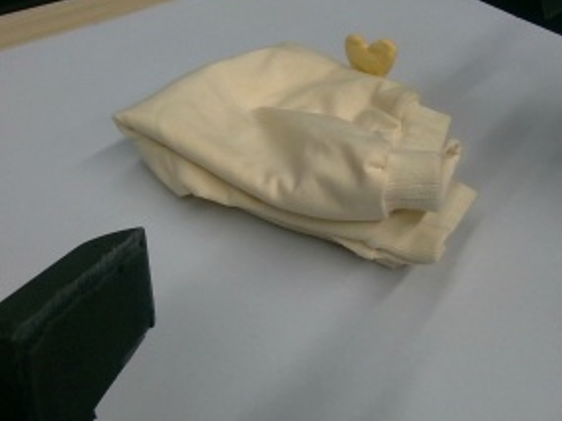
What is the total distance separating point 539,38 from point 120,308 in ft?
1.80

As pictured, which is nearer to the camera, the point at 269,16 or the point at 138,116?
the point at 138,116

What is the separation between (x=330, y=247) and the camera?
10.31 inches

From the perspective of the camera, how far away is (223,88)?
30.8 cm

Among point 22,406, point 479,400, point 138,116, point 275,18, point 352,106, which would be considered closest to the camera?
point 22,406

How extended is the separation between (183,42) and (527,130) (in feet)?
1.03

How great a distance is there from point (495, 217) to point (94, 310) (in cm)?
28.0

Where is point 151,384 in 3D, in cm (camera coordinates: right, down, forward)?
(-5.9, 8.1, 20.6)

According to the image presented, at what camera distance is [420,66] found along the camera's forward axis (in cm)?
40.8

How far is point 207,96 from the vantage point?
292mm

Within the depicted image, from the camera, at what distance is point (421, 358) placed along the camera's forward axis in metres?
0.22

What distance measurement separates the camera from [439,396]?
206 mm

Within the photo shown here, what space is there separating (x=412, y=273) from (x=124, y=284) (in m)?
0.21

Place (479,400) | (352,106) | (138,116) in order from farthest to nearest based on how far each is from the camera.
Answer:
(352,106), (138,116), (479,400)

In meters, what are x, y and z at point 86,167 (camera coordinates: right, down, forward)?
(-0.125, -0.028, 0.292)

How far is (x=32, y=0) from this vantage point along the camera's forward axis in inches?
69.21

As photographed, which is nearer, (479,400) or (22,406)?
(22,406)

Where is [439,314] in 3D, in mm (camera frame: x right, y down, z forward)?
(90, 59, 235)

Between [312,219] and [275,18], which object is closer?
[312,219]

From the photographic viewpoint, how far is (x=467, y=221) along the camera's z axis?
0.28 m

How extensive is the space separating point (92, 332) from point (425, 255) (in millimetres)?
185

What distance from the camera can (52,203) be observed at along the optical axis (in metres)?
0.27

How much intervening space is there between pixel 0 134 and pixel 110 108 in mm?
70
